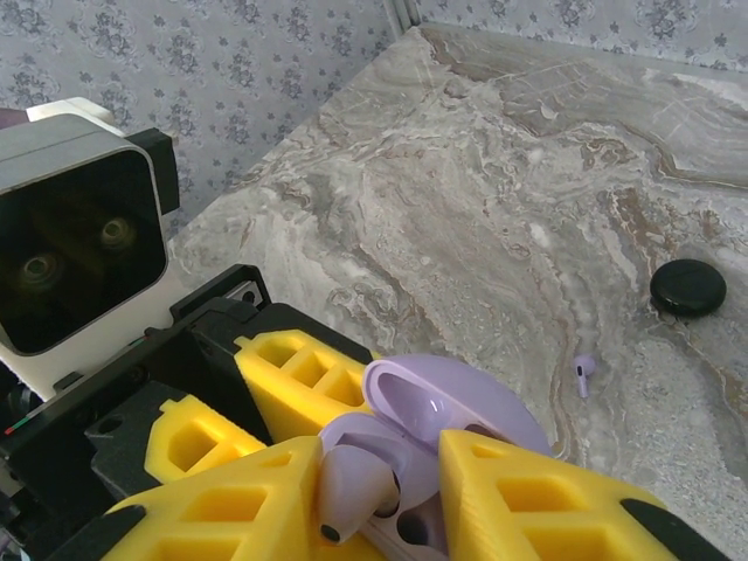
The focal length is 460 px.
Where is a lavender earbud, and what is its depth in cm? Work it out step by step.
Position in the image: (582, 362)
Opposite edges: (584, 355), (584, 397)
Apparent size = 397 - 355 = 42 px
True size ≈ 3.2 cm
Distance from the camera = focal length × true size / apparent size = 460 × 3.2 / 42 = 35.0 cm
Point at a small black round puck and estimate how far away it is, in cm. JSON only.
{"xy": [686, 286], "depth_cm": 34.3}
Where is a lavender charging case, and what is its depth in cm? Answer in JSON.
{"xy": [418, 396], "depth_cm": 9.4}
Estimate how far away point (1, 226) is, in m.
0.096
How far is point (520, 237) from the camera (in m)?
0.445
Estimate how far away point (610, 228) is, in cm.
41.6
